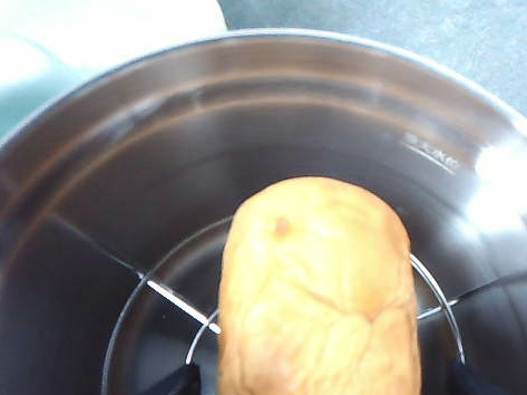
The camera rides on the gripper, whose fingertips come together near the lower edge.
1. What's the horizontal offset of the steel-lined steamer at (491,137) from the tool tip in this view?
3.7 centimeters right.
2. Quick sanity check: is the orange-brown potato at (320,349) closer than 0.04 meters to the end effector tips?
Yes.
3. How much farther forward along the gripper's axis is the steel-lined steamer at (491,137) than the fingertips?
0.9 centimeters.
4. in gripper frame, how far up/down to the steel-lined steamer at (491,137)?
5.6 centimeters up.
